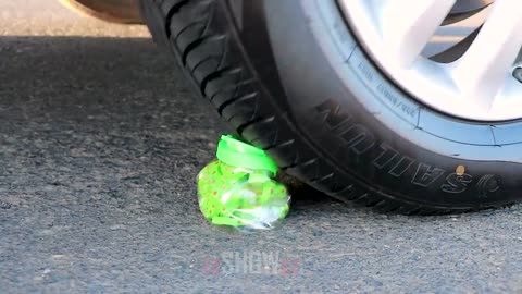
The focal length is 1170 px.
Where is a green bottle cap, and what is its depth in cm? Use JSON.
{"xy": [244, 155], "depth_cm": 91.0}
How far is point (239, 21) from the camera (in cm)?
83.3
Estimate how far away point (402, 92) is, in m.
0.893
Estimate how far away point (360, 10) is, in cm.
87.4
